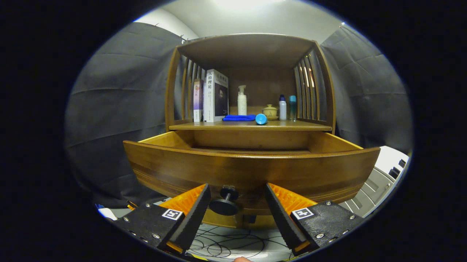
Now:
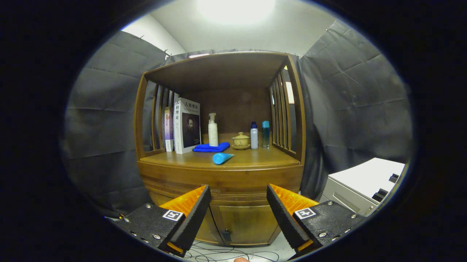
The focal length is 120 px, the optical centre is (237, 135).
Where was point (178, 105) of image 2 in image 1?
[211, 75]
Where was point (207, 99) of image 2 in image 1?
[234, 74]
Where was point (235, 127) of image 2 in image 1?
[261, 102]
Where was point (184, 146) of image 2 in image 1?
[215, 114]
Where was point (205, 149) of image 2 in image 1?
[236, 118]
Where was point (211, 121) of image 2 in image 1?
[241, 93]
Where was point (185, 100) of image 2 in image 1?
[217, 72]
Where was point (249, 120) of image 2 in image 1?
[275, 96]
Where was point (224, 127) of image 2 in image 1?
[250, 101]
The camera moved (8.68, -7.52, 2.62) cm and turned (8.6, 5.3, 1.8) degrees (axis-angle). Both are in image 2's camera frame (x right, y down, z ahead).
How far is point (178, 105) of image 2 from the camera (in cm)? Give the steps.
Same point in image 1: (211, 75)
Lens distortion: too large to triangulate
Estimated depth ≈ 46.0 cm
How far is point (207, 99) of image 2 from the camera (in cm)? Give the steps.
Same point in image 1: (234, 74)
Lens distortion: too large to triangulate
Estimated depth ≈ 67.1 cm
